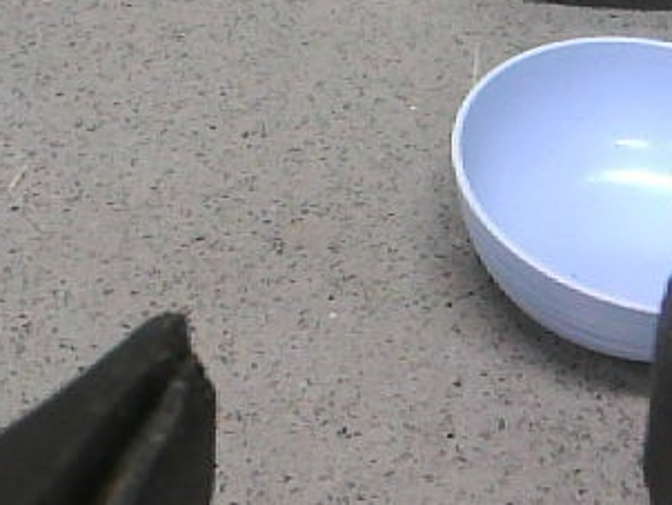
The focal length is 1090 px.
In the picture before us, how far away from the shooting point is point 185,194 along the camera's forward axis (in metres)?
0.418

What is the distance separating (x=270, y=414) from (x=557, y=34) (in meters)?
0.240

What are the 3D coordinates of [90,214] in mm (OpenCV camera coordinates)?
(-89, -14, 411)

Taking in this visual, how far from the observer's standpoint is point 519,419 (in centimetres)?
34.9

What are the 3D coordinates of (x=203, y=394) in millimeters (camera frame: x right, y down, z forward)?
(-13, 14, 112)

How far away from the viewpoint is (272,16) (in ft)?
1.634

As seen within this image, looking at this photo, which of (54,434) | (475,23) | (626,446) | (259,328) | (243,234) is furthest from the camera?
(475,23)

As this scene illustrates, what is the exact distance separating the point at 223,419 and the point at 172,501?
24.8cm

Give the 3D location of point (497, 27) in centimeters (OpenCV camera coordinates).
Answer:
(7.4, -10.4, 49.4)

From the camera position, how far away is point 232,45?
482 millimetres

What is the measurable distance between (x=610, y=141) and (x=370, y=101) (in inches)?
4.11

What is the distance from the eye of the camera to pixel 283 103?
455 mm

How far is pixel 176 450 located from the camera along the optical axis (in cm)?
10.4

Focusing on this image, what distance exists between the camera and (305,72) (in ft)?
1.543

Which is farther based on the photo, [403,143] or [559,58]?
[403,143]

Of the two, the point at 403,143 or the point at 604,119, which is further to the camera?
the point at 403,143

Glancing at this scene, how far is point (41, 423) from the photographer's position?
9.2 cm

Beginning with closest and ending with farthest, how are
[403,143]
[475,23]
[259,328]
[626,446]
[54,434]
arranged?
[54,434], [626,446], [259,328], [403,143], [475,23]

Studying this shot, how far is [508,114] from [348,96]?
9.2cm

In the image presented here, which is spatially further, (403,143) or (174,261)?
(403,143)

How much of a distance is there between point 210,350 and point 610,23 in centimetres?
25.5

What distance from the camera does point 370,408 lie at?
353 millimetres

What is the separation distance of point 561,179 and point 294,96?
121 mm
